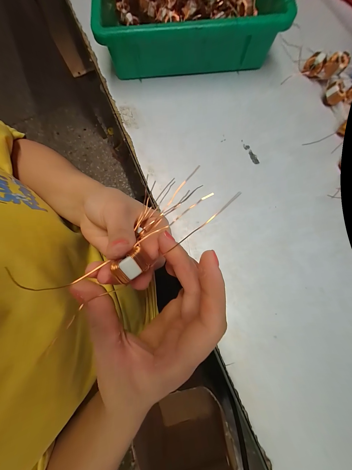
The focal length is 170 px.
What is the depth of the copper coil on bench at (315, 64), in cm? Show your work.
Edges: (322, 51), (307, 77)
Real size ≈ 4.2 cm
Size in pixels = √((322 - 307)² + (77 - 51)²) = 30 px
Distance from the camera = focal length · real size / size in pixels = 170 · 4.2 / 30 = 23.8 cm
